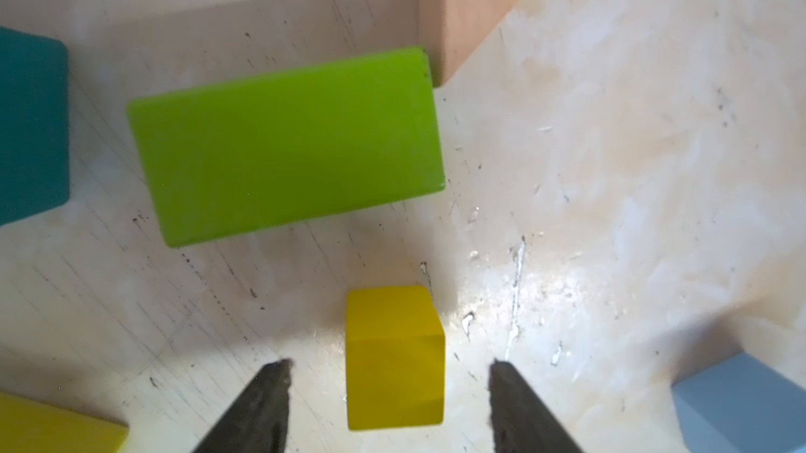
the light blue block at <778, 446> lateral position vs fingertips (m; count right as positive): +0.116
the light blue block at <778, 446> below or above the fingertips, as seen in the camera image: below
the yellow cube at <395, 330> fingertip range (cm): 1.5
